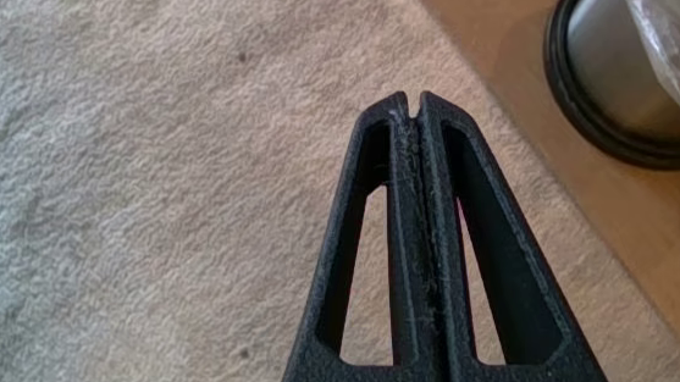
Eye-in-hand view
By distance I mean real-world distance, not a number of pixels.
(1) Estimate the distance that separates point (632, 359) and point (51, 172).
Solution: It's about 0.566 m.
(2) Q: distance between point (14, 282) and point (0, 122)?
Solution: Best guess: 0.157 m.
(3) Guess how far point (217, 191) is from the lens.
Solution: 0.759 m.
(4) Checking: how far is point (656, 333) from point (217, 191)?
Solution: That's roughly 0.427 m.
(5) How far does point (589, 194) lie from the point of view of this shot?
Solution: 0.771 m or so.
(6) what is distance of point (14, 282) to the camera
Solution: That's 0.731 m.
